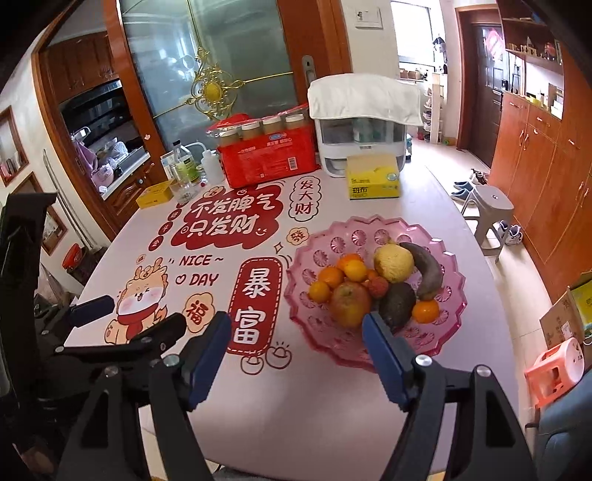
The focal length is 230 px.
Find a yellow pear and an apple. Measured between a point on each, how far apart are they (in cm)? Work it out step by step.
Yellow pear: at (394, 263), depth ≈ 31.6 cm
Apple: at (350, 303), depth ≈ 29.7 cm
Offset across the image ≈ 9.1 cm
Depth offset = 31.6 - 29.7 = 1.9 cm
Total distance = sqrt(offset across the image^2 + depth offset^2) = sqrt(9.1^2 + 1.9^2) = 9.3 cm
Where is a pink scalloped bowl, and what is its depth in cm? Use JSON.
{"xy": [370, 222], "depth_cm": 39.9}
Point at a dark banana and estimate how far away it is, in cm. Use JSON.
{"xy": [426, 272], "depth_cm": 29.7}
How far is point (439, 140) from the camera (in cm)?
243.7
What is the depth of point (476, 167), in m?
1.904
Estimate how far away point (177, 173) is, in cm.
77.5
